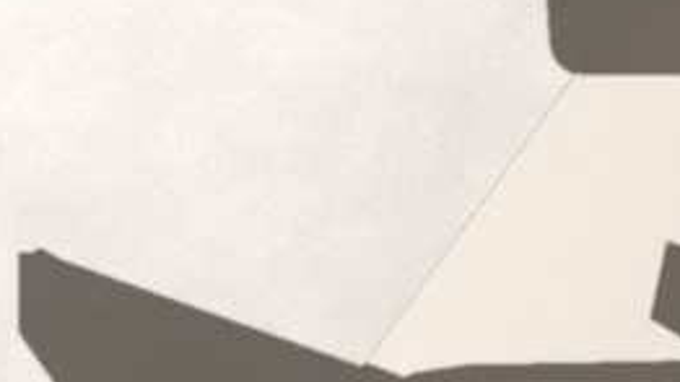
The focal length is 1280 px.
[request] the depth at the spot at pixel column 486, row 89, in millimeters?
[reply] 206
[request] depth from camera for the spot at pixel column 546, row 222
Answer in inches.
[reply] 8.7
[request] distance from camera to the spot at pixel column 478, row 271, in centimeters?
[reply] 22.1
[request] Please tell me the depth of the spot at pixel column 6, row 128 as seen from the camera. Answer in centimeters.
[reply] 18.9
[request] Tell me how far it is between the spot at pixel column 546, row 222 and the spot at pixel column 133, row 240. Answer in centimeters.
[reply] 7.0
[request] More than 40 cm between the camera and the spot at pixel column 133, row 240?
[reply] no
